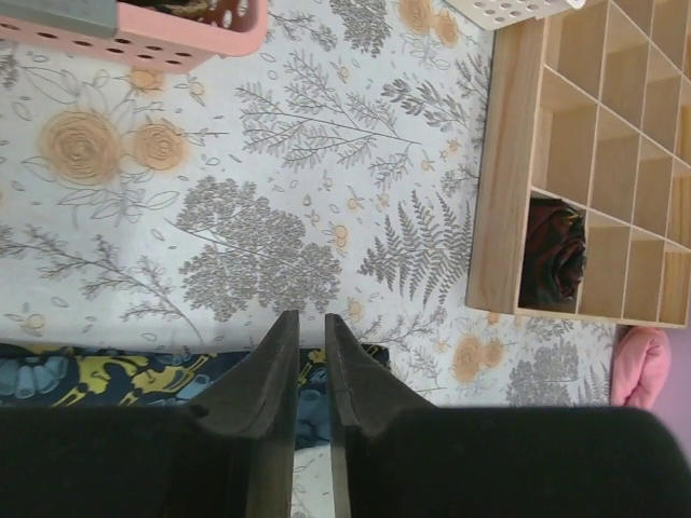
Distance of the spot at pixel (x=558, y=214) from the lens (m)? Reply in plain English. Looking through the camera, the spot at pixel (x=558, y=214) is about 0.432 m away.
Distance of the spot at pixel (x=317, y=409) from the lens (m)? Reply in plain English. Looking through the camera, the spot at pixel (x=317, y=409) is about 0.309 m away.
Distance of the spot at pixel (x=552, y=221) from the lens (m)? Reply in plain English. Looking through the camera, the spot at pixel (x=552, y=221) is about 0.424 m away.
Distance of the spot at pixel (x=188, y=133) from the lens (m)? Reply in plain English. Looking through the camera, the spot at pixel (x=188, y=133) is about 0.273 m away.
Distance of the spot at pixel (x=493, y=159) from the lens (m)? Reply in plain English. Looking through the camera, the spot at pixel (x=493, y=159) is about 0.440 m away.
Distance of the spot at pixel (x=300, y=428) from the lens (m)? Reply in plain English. Looking through the camera, the spot at pixel (x=300, y=428) is about 0.303 m away.
